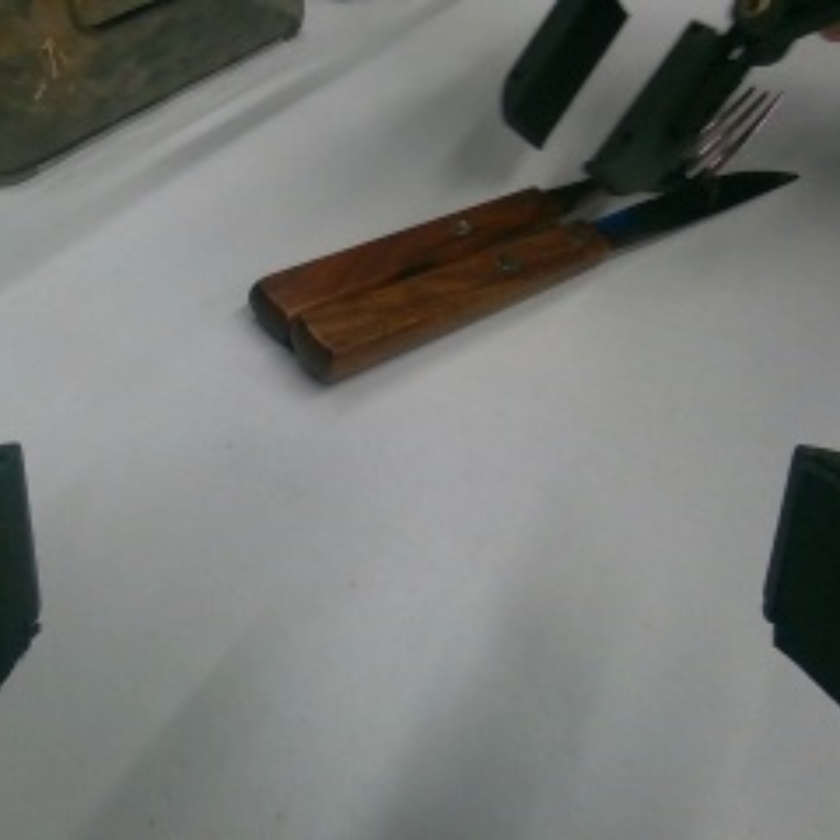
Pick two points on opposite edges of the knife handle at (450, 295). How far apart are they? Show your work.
Actual size ≈ 1.6 cm
Endpoints: (440, 268), (462, 324)
Apparent size = sqrt((462 - 440)^2 + (324 - 268)^2) = 60 px
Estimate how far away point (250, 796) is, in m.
0.12
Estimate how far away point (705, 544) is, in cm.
16.3
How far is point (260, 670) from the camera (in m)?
0.13
